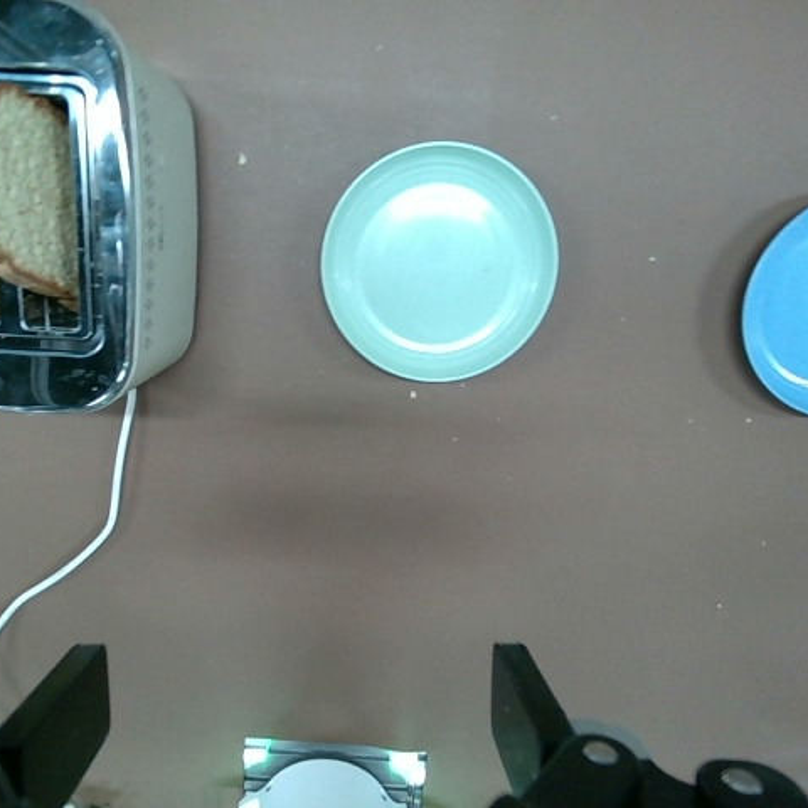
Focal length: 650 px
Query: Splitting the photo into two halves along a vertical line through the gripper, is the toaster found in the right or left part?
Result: left
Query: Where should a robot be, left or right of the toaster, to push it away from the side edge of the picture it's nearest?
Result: left
